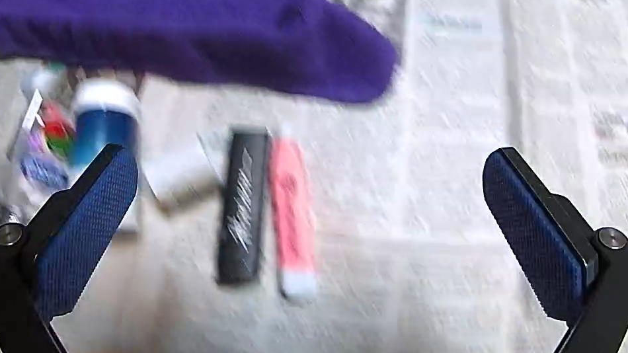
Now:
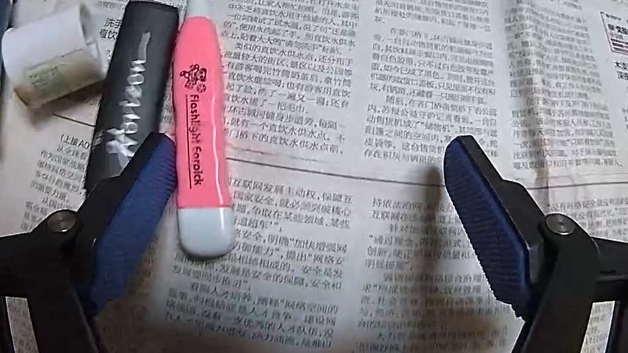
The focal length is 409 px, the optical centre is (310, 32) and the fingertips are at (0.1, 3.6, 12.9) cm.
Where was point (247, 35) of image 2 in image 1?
[320, 148]
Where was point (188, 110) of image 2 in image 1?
[285, 206]
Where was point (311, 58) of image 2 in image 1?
[366, 164]
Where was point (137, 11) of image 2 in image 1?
[241, 138]
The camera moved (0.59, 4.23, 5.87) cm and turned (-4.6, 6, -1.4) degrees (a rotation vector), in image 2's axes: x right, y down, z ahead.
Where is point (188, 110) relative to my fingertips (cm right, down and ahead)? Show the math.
Match in image 1: (285, 206)
Lens distortion: too large to triangulate
Estimated depth ≈ 11.8 cm
Right of the camera ≈ -3.7 cm
Down from the camera ≈ 2.4 cm
From the fingertips = (right, down, depth) - fingertips = (-3.7, 2.4, 11.8) - (0.1, 3.6, 12.9) = (-3.8, -1.2, -1.1) cm
If I closed now, would that point be between the fingertips? maybe
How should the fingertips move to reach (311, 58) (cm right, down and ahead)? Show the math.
Match in image 1: (366, 164)
Lens distortion: too large to triangulate
Estimated depth ≈ 14.3 cm
Right of the camera = (x - centre x) * depth / focal length = (311 - 310) * 14.3 / 409 = 0.0 cm
Down from the camera = (y - centre y) * depth / focal length = (58 - 32) * 14.3 / 409 = 0.9 cm
From the fingertips = (right, down, depth) - fingertips = (0.0, 0.9, 14.3) - (0.1, 3.6, 12.9) = (-0.1, -2.7, 1.4) cm
If I closed now, would that point be between the fingertips? no
